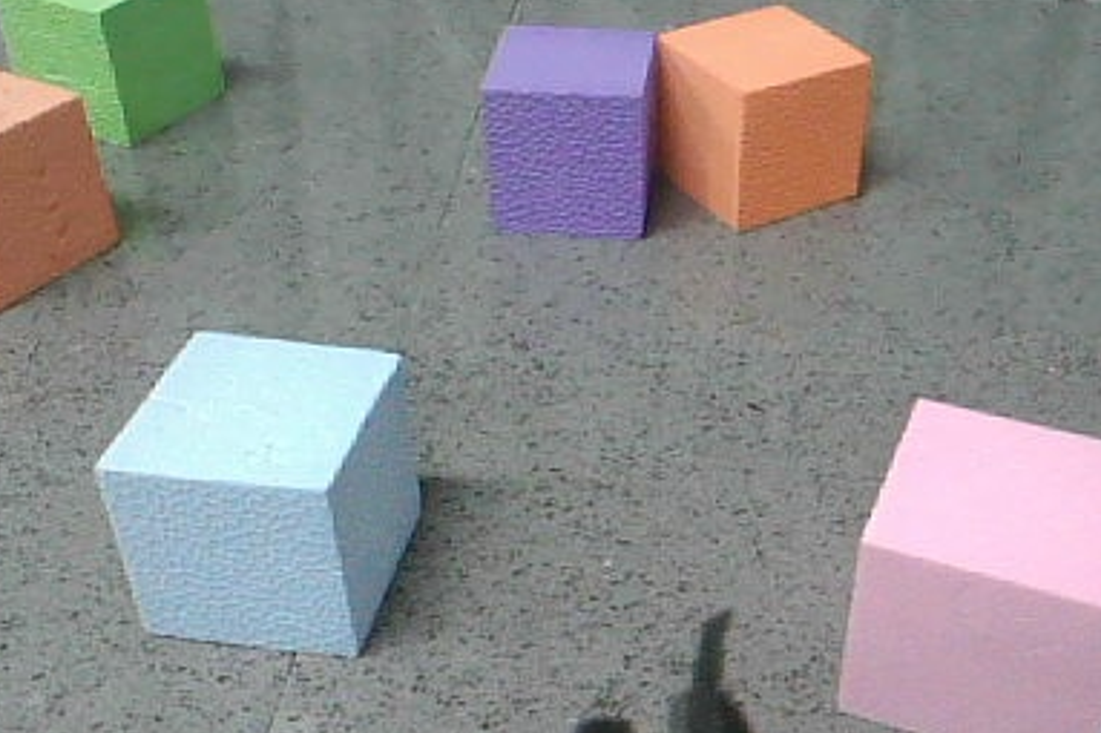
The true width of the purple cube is 6.1 cm.
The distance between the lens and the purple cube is 51.3 cm.
